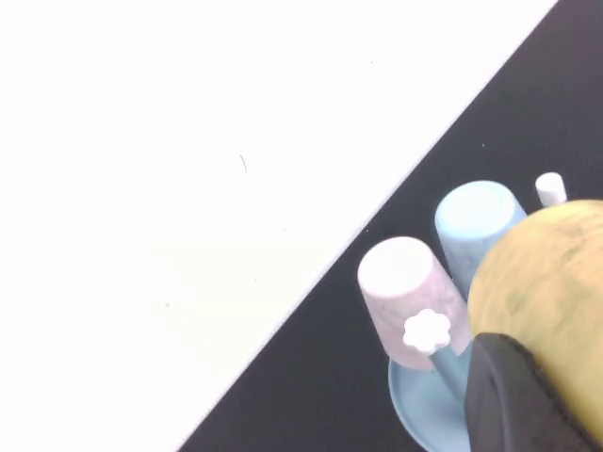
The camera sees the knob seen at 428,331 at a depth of 38.4 cm.
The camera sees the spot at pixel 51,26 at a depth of 40.7 cm.
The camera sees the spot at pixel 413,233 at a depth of 68.7 cm.
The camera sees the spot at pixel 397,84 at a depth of 69.6 cm.
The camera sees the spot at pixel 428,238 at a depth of 66.9 cm.
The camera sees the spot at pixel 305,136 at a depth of 61.8 cm.
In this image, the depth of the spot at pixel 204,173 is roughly 54.2 cm.
